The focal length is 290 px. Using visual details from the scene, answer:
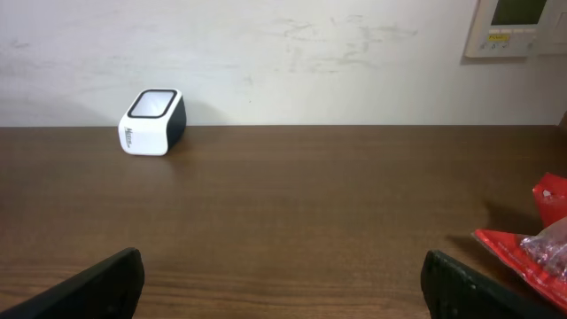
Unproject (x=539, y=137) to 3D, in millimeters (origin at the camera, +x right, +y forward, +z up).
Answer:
(511, 562, 41)

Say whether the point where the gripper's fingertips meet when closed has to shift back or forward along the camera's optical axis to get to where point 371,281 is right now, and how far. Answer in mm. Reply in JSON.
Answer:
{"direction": "forward", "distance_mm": 187}

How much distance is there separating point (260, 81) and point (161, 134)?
0.227 metres

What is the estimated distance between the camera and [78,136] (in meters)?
0.599

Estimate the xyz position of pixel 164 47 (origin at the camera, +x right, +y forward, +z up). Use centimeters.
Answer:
(-23.2, 56.9, 22.1)

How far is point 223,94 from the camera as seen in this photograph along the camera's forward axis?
61.3 centimetres

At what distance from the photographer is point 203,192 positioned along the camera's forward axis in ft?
1.370

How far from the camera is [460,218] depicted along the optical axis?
1.181 ft

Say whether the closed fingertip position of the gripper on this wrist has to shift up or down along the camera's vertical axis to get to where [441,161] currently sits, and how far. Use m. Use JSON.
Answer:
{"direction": "up", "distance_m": 0.029}

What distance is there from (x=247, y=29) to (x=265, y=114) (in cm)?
17.5

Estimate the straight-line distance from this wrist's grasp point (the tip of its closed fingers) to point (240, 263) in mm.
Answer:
227

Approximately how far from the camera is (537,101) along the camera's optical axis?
23.86 inches

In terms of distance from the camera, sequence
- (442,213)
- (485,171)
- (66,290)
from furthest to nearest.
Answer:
(485,171) > (442,213) > (66,290)

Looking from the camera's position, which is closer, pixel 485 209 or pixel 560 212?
pixel 560 212

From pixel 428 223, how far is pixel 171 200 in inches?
13.37

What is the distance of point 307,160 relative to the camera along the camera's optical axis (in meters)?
0.493

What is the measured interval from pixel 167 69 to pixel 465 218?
581 millimetres

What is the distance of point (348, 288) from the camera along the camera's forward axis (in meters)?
0.275

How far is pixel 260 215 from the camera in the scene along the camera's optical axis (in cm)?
37.1

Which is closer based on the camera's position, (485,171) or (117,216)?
(117,216)

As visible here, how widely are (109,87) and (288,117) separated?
389 millimetres

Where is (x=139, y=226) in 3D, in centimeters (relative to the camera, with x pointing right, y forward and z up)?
(-17.7, 35.7, -8.5)

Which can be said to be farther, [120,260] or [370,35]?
[370,35]

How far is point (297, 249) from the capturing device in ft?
1.050

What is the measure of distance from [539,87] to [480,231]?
50.1cm

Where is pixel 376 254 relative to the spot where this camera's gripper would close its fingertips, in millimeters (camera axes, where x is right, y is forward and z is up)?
(103, 216, -70)

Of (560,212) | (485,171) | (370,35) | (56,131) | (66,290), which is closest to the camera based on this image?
(66,290)
